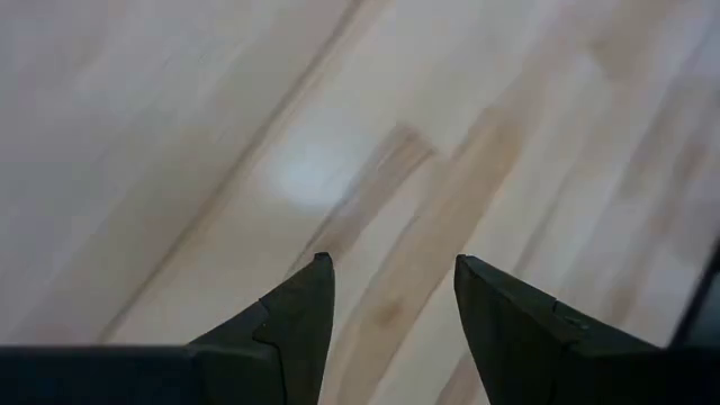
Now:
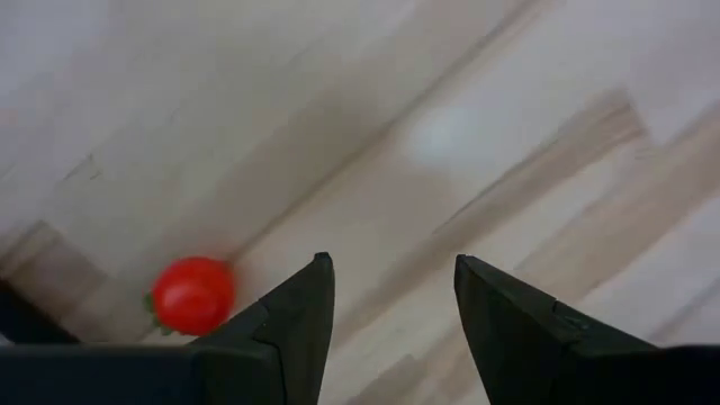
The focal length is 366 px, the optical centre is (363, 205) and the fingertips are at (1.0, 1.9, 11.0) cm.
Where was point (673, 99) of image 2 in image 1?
[445, 123]
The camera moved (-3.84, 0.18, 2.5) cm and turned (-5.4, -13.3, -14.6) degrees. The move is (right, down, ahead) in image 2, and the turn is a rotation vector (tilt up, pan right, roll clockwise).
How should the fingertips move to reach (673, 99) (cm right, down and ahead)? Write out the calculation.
Same point in image 1: (445, 123)
Lens distortion: small
With the camera's turn undone = (445, 123) rotated by (5.4, 13.3, 14.6) degrees = (569, 115)
Disparity in x = 569 - 673 = -104 px
Pixels from centre = 569 - 363 = 206 px
Depth = (focal length * move right - pixels from centre * move ahead) / disparity = (366 * (-3.84) - 206 * 2.5) / (-104) = (-1405.44 - 515) / (-104) = -1920.44 / (-104) = 18.5 cm
Right of the camera ~ 15.9 cm
Down from the camera ~ -5.5 cm
From the fingertips = (right, down, depth) - fingertips = (15.9, -5.5, 18.5) - (1.0, 1.9, 11.0) = (14.9, -7.4, 7.5) cm
Between the fingers? no
